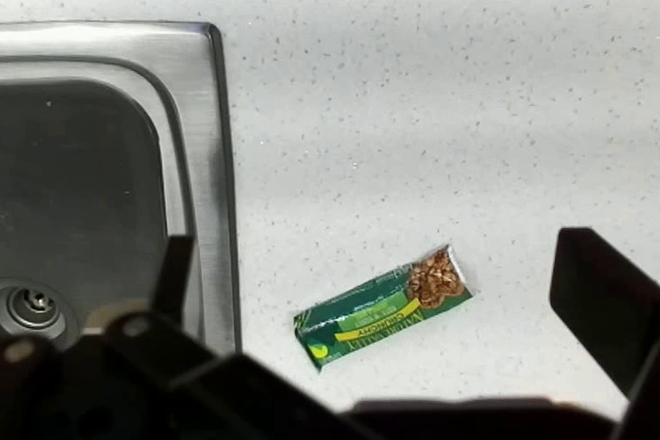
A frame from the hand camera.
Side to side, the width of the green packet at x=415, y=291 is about 5 cm.
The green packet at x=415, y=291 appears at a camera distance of 47 cm.
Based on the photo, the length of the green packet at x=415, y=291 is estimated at 13 cm.
